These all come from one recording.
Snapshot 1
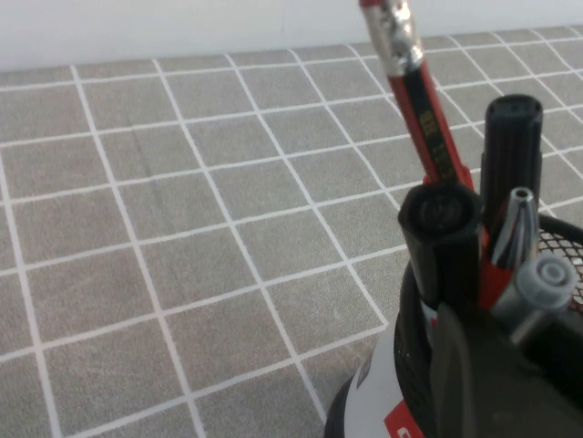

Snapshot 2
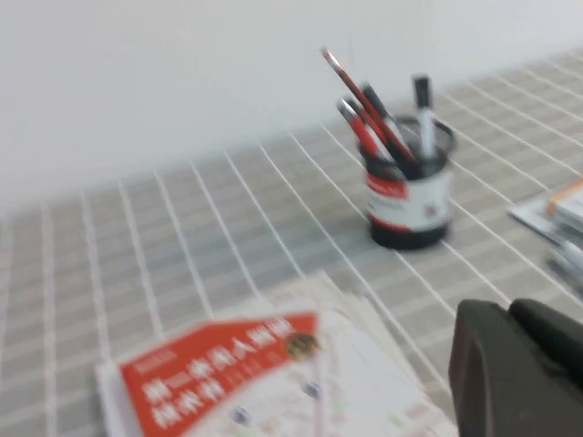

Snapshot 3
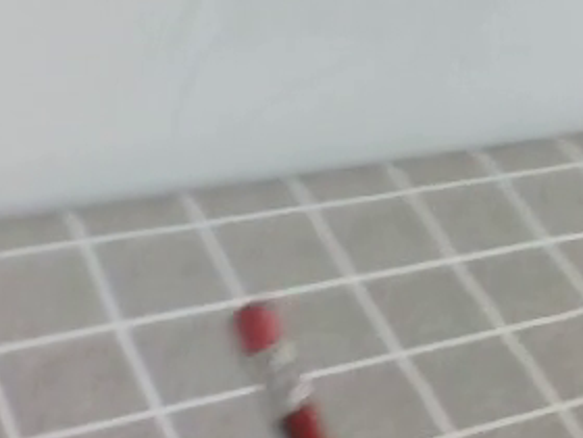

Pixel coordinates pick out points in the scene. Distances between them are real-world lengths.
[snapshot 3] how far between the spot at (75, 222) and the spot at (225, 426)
108 millimetres

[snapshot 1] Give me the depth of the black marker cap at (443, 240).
105 millimetres

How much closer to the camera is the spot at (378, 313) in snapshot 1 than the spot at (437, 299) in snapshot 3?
228 millimetres

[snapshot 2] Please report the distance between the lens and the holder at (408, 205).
510 millimetres

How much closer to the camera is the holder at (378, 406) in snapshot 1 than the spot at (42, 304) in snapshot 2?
375 millimetres

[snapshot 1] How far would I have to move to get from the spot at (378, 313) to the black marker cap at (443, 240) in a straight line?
165 millimetres

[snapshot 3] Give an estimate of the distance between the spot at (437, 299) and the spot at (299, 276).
56 millimetres

